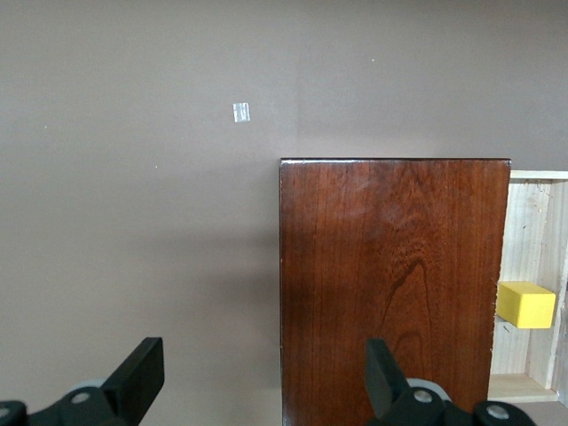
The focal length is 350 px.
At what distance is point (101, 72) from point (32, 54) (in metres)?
0.106

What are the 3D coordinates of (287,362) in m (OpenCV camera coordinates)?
(0.001, 0.171, 0.403)

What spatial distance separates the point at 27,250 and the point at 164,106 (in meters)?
0.341

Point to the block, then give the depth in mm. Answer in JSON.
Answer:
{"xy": [525, 304], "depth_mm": 457}

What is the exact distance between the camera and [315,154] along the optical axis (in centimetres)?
57.6

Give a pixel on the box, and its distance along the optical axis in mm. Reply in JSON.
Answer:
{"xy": [391, 265], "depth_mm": 391}

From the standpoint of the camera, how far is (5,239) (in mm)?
576

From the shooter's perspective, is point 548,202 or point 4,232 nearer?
point 548,202

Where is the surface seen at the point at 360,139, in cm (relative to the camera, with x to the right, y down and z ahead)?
(12.4, -12.9, 57.5)

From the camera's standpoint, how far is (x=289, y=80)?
556 mm

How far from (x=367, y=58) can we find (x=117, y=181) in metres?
0.459

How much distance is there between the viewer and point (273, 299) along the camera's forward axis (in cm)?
61.1

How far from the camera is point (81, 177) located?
1.857ft

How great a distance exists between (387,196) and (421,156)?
25.0 centimetres

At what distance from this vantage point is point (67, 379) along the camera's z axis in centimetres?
61.9

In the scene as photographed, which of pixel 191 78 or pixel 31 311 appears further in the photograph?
pixel 31 311

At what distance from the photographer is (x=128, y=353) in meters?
0.616

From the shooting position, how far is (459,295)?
1.315 ft

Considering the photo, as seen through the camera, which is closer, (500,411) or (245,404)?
(500,411)
